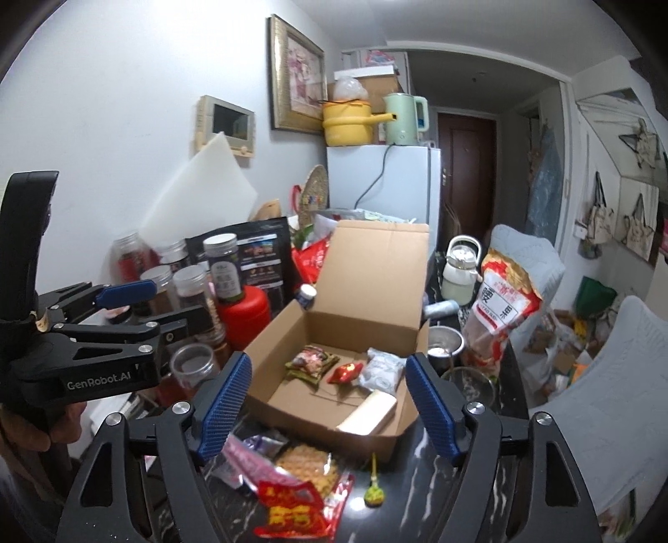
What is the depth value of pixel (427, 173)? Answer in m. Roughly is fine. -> 0.97 m.
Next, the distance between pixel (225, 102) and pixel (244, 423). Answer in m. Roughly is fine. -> 0.75 m.
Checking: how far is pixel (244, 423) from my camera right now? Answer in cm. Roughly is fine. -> 38 cm.
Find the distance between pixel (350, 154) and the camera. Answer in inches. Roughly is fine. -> 41 in.
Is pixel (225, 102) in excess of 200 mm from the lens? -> Yes.
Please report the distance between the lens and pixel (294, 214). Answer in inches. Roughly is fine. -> 40 in.
